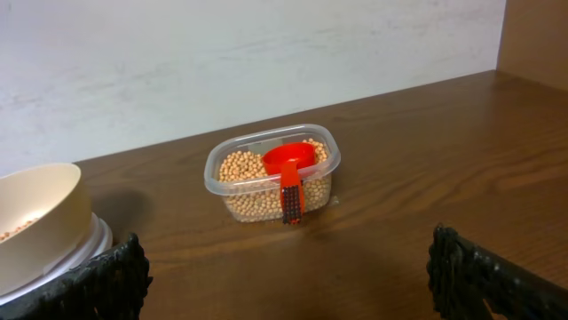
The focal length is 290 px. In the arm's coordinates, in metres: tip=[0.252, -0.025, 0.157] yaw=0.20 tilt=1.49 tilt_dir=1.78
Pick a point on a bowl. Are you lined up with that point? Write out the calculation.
Bowl: pixel (44, 196)
Going straight down, the gripper lands: below the image
Gap right in the image ≈ -0.323 m
Gap up in the image ≈ 0.226 m
Image right, in the arm's axes = (cos(yaw), sin(yaw)) = (cos(0.20), sin(0.20)) = (0.980, 0.199)
Image up, in the arm's axes = (-sin(yaw), cos(yaw)) = (-0.199, 0.980)
Move = gap right · image right + gap up · image up = -0.323 · (0.980, 0.199) + 0.226 · (-0.199, 0.980) = (-0.362, 0.157) m
New position = tip + move = (0.252, -0.025) + (-0.362, 0.157) = (-0.110, 0.132) m
Length of the move = √((-0.362)² + 0.157²) = 0.395 m
Lined up (within 0.02 m)? 0.395 ≥ 0.02, so no
